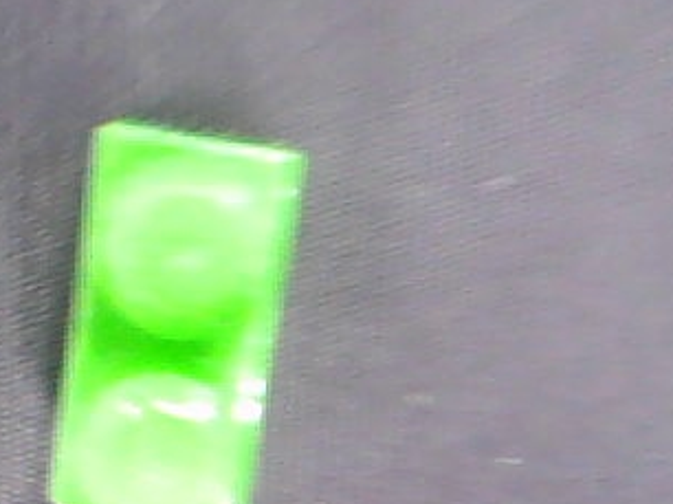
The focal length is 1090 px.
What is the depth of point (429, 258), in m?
0.20
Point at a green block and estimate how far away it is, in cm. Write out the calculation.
Location: (177, 333)
Edges: (68, 319), (273, 348)
Size in pixels = √((273 − 68)² + (348 − 319)²) = 207 px
Actual size ≈ 3.0 cm
Distance = focal length × actual size ÷ size in pixels = 1090 × 3.0 ÷ 207 = 15.8 cm
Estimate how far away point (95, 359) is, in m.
0.15
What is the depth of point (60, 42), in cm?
18.6
